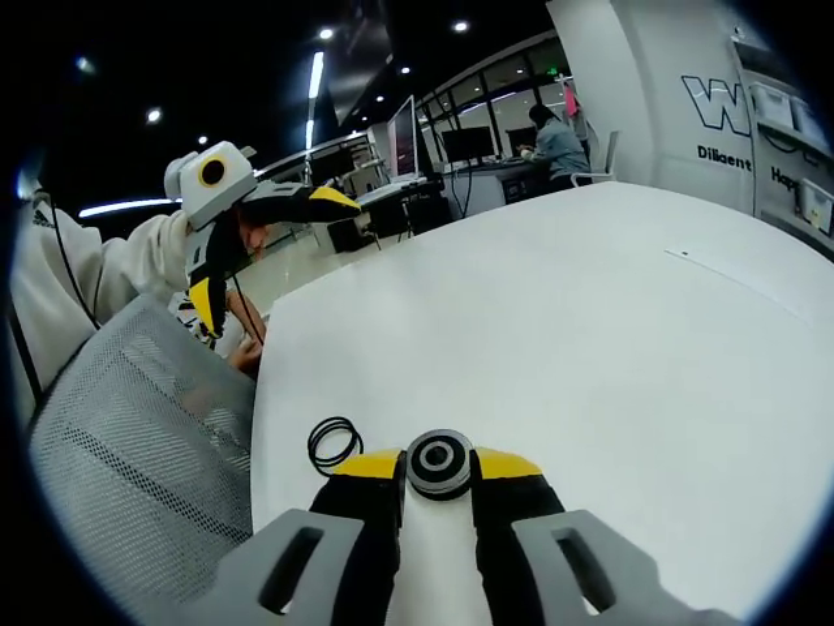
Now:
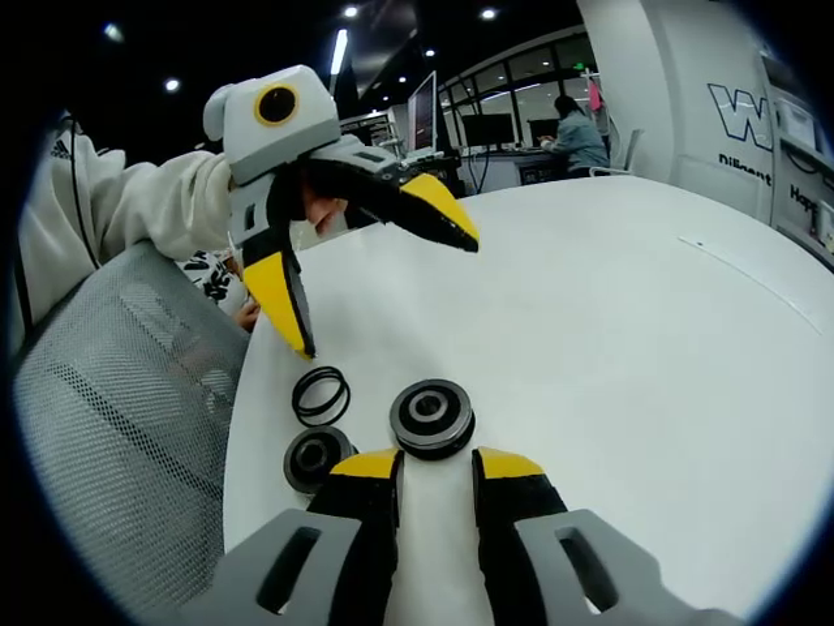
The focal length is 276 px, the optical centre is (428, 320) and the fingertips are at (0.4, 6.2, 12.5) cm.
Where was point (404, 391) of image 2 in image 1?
[415, 441]
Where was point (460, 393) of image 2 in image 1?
[463, 439]
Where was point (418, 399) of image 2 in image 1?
[428, 449]
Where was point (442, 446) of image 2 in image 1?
[449, 491]
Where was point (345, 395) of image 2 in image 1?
[358, 445]
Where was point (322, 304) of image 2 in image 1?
[317, 340]
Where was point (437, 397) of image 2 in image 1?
[444, 447]
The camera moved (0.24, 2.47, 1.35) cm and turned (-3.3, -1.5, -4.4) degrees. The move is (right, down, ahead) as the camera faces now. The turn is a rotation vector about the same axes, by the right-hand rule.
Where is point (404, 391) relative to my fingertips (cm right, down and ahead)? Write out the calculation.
Same point in image 1: (415, 441)
Lens distortion: too large to triangulate
Depth by eye: about 14.6 cm
Right of the camera = (x - centre x) * depth / focal length = (404 - 428) * 14.6 / 276 = -1.3 cm
Down from the camera = (y - centre y) * depth / focal length = (391 - 320) * 14.6 / 276 = 3.8 cm
From the fingertips = (right, down, depth) - fingertips = (-1.3, 3.8, 14.6) - (0.4, 6.2, 12.5) = (-1.7, -2.4, 2.1) cm
Between the fingers? no
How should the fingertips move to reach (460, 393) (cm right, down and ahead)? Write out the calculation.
Same point in image 1: (463, 439)
Lens distortion: too large to triangulate
Depth by eye: about 13.7 cm
Right of the camera = (x - centre x) * depth / focal length = (460 - 428) * 13.7 / 276 = 1.6 cm
Down from the camera = (y - centre y) * depth / focal length = (393 - 320) * 13.7 / 276 = 3.6 cm
From the fingertips = (right, down, depth) - fingertips = (1.6, 3.6, 13.7) - (0.4, 6.2, 12.5) = (1.2, -2.6, 1.2) cm
Between the fingers? no
